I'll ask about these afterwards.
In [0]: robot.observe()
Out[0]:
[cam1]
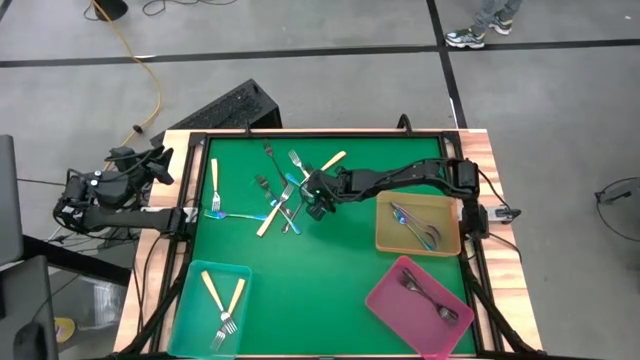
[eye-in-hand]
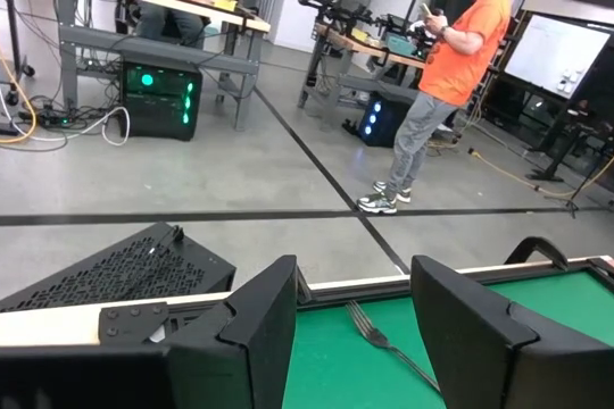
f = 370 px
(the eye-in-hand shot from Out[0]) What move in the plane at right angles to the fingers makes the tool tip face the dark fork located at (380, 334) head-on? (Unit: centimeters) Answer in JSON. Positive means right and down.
{"right_cm": 6.3, "down_cm": 25.0}
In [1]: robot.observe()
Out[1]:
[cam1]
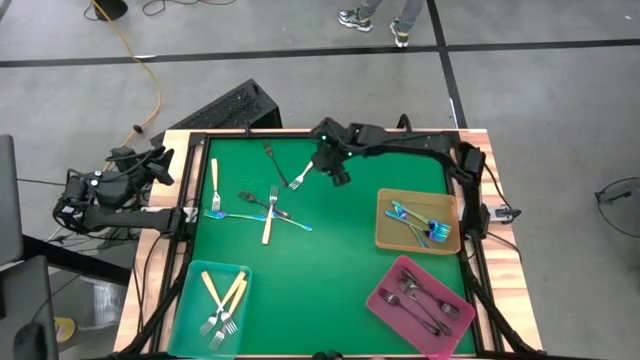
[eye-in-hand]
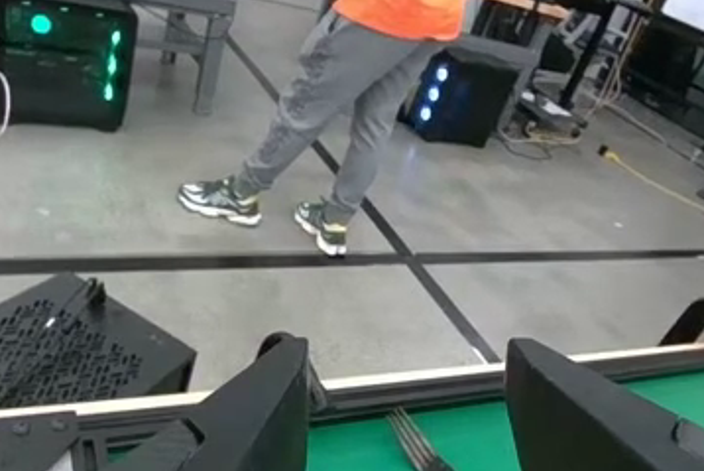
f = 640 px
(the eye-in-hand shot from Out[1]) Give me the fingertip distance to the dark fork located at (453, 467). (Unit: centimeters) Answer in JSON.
{"result_cm": 38.3}
